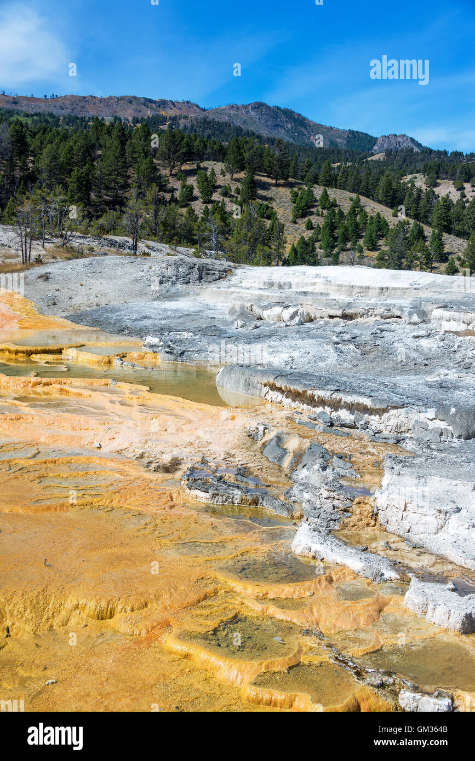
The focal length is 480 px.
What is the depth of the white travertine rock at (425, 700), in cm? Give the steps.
Edge pixels: (398, 699), (452, 708)
Physical size: about 39.6 cm
Size in the image = sqrt((452 - 398)^2 + (708 - 699)^2) = 55 px
Distance from the camera = focal length * physical size / size in the image = 480 * 39.6 / 55 = 345.6 cm
